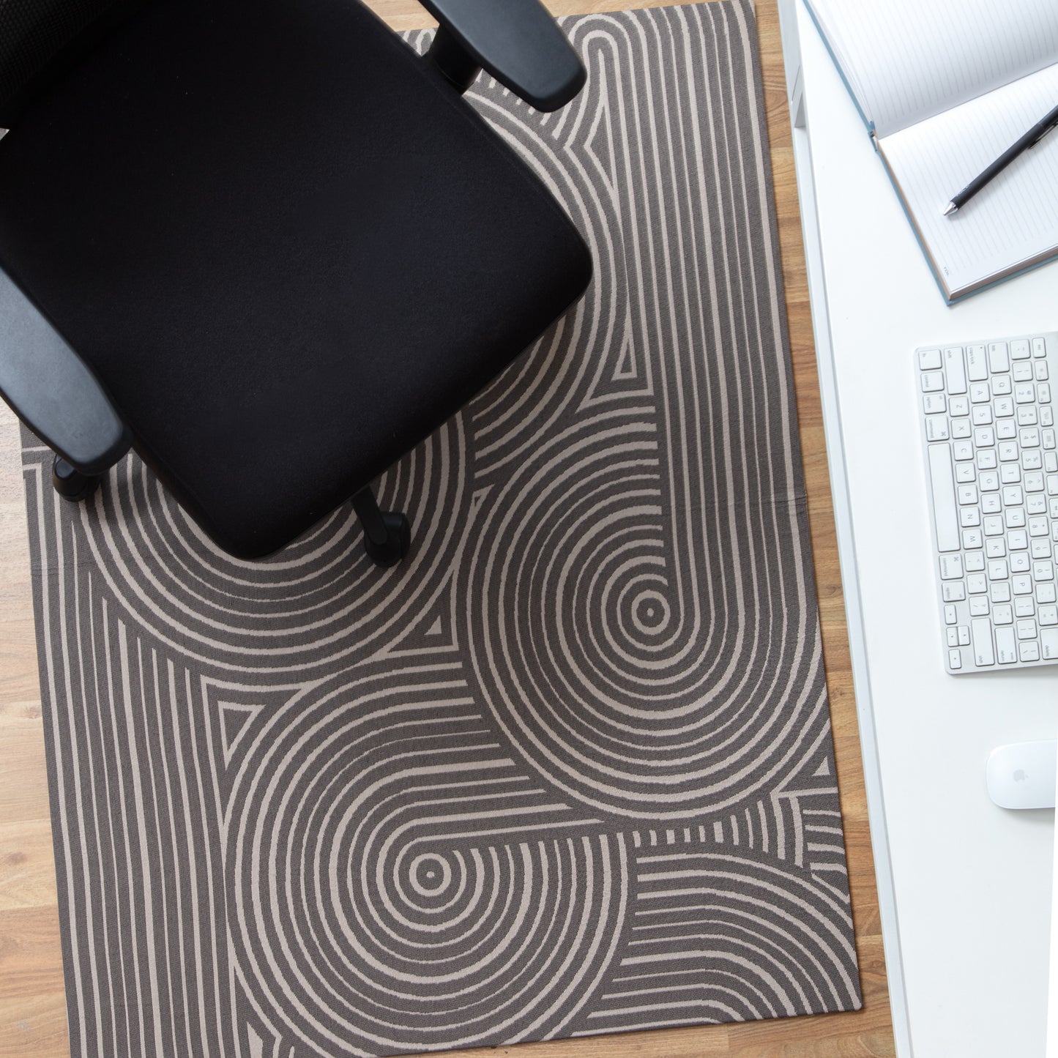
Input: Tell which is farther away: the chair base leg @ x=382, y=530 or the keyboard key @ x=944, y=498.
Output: the chair base leg
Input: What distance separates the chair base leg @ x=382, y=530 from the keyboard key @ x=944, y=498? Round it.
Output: 0.7 m
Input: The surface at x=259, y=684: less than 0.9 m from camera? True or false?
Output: false
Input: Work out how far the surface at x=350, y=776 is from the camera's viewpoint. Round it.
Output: 1.8 m
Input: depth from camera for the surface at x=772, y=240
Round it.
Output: 1.8 m
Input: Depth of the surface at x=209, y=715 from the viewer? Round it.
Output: 1.8 m
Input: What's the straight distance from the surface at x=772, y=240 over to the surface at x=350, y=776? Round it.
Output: 0.8 m
